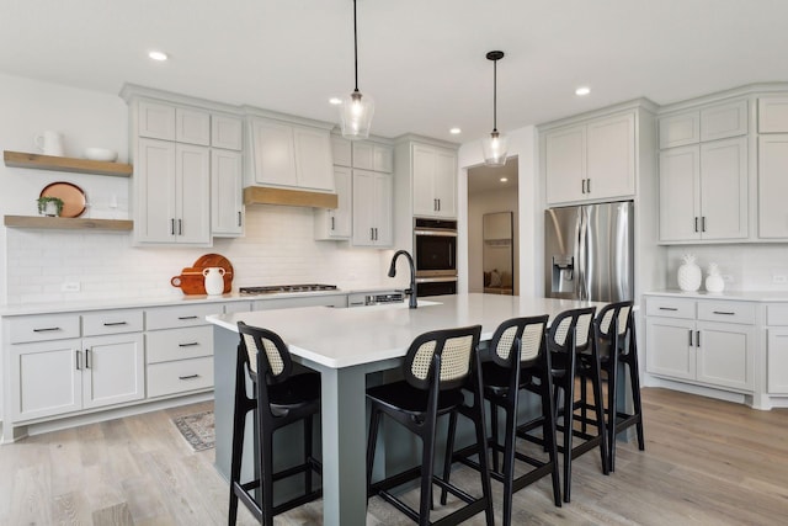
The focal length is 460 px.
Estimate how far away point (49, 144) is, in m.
3.555
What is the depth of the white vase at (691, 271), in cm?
424.2
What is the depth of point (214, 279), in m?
4.238
